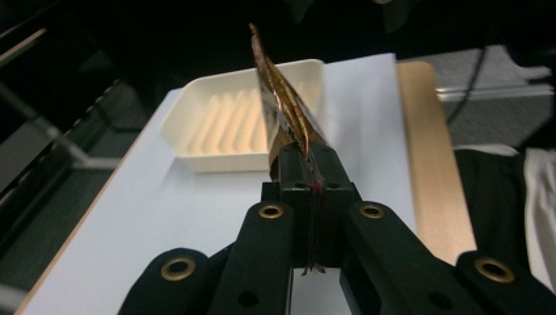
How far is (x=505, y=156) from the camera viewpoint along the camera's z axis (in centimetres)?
38.9

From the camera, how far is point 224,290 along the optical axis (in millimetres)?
48

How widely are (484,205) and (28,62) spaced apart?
236.9cm

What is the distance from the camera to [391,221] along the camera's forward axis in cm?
6.7

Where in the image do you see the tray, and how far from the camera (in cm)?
(223, 124), 43.1 cm

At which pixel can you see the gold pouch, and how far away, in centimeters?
(282, 104), 12.3 centimeters

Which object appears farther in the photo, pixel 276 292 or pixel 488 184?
pixel 488 184

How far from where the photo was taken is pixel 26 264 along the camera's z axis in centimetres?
130.9

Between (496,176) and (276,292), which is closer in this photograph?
(276,292)

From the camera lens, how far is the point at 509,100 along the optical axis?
116.5cm

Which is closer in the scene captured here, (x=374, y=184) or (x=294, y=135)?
(x=294, y=135)

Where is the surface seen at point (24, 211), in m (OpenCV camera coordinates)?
(-1.410, 0.305, 1.573)

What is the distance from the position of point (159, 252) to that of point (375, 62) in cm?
47.3

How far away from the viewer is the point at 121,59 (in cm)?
131.1

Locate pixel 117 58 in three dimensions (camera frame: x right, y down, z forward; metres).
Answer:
(-0.740, -0.459, 1.311)

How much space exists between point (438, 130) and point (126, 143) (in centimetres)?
175.2

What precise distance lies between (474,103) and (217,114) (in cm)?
122.0

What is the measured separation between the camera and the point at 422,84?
468 millimetres

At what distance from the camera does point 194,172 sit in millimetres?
459
